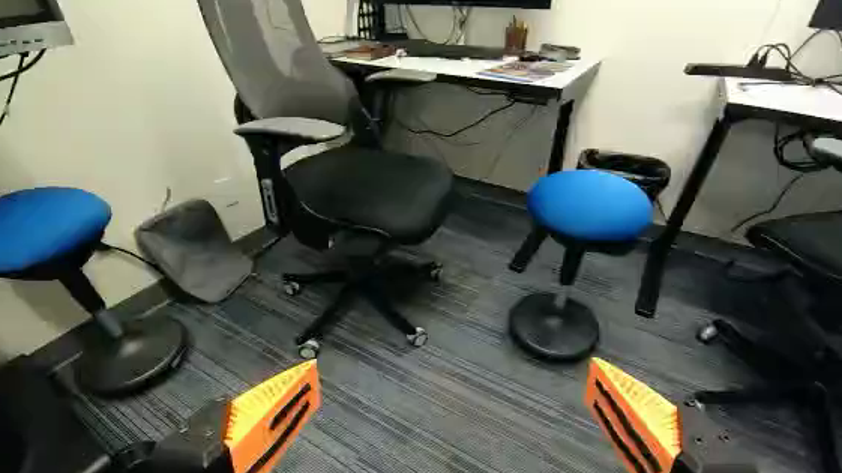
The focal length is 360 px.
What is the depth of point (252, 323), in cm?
139.0
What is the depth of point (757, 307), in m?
1.441
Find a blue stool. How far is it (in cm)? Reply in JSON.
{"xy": [589, 209], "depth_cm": 87.9}
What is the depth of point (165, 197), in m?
1.372
